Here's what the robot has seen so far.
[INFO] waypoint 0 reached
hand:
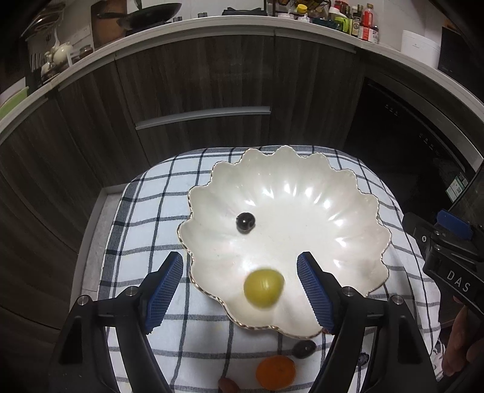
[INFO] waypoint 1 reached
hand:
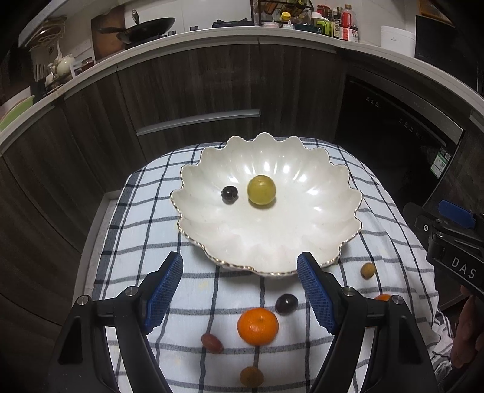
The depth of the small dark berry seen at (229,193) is 11.9 inches.
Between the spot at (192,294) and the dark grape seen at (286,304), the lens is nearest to the dark grape seen at (286,304).
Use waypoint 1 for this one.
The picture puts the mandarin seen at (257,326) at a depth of 6.4 inches.
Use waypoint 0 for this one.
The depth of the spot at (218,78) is 22.1 inches.
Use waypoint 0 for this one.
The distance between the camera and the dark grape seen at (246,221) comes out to 10.2 inches.
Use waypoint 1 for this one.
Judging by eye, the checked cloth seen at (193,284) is 9.1 inches from the camera.
